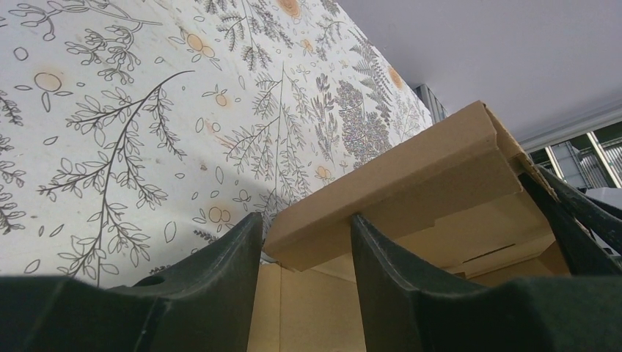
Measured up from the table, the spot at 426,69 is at 2 cm.
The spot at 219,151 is 0 cm above the table.
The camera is 15 cm above the table.
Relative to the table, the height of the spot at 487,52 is 12 cm.
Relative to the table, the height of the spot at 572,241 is 14 cm.
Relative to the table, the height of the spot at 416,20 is 5 cm.
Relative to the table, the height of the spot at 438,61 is 5 cm.
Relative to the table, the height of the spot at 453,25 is 10 cm.
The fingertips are 5 cm off the table.
